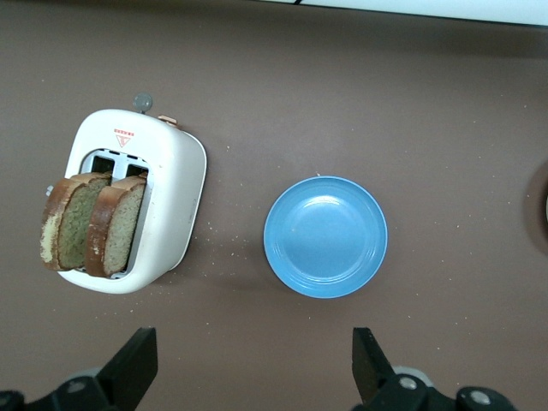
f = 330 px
What is the camera-relative position of the bread slice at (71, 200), in cm, with the axes x right, y down, z forward?
Answer:
[-20.7, -0.9, 33.1]
